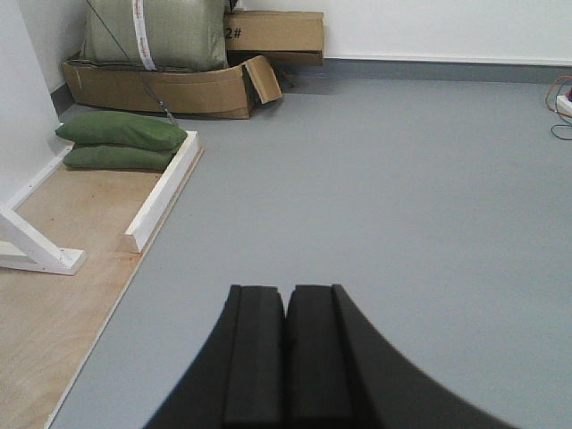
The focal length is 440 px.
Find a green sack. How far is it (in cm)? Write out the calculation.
Location: (104, 127)
Edges: (61, 125), (187, 135)
Size in pixels = √((187 - 61)² + (135 - 125)²) = 126 px
Real size ≈ 48.0 cm
Depth = focal length · real size / size in pixels = 440 · 48.0 / 126 = 167.6 cm
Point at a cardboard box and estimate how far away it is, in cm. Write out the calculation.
Location: (227, 93)
Edges: (70, 89), (279, 87)
Size in pixels = √((279 - 70)² + (89 - 87)²) = 209 px
Real size ≈ 104.2 cm
Depth = focal length · real size / size in pixels = 440 · 104.2 / 209 = 219.4 cm
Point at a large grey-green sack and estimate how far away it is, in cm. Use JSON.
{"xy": [185, 29], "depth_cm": 192.2}
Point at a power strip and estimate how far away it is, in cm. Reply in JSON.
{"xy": [563, 103], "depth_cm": 216.7}
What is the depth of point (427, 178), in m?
1.736
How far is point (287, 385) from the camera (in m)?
0.102
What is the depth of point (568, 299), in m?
1.242
